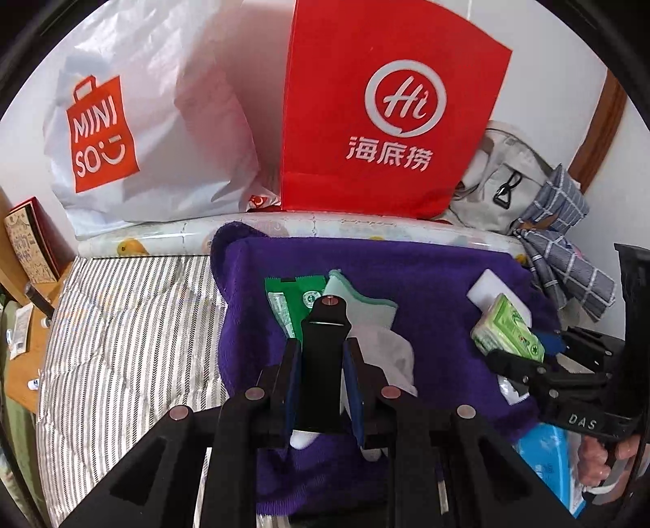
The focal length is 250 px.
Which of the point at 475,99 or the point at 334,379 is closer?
the point at 334,379

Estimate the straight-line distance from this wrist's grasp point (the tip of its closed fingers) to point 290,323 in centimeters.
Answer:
6.7

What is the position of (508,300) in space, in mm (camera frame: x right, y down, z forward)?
(153, 15, 163)

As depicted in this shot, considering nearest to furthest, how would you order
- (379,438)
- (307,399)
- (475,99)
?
(379,438) < (307,399) < (475,99)

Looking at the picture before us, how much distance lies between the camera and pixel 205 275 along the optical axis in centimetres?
22.1

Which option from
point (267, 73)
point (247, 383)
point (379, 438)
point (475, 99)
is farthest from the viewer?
point (267, 73)

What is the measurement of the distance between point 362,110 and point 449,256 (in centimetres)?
17.4

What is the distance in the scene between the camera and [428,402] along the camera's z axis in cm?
17.6

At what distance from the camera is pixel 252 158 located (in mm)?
244

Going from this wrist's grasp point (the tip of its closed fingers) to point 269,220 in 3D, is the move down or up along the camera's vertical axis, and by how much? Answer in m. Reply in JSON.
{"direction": "up", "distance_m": 0.091}

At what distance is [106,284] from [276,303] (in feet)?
0.628

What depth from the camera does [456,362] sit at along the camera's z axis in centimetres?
20.1

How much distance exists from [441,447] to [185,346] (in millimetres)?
193

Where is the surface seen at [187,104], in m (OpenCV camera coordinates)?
(-0.097, -0.130, 0.128)

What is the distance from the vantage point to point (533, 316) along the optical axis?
0.214 meters

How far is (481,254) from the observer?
0.253 metres

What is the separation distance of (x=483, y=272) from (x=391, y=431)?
0.262 m

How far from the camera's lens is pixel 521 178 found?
0.838 feet

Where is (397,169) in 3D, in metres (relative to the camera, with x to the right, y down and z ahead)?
(0.084, -0.125, 0.249)

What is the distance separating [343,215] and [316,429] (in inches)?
7.65

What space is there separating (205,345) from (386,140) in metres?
0.255

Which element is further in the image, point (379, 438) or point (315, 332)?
point (315, 332)

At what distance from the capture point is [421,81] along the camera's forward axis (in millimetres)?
162

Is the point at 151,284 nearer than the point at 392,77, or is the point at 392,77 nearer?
the point at 392,77

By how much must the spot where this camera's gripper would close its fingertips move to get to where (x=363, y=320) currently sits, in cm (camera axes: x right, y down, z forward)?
(3.4, -0.4, 6.7)

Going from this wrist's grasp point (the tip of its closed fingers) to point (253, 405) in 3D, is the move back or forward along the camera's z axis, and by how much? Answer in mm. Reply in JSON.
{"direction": "back", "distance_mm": 59}

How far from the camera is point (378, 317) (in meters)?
0.205
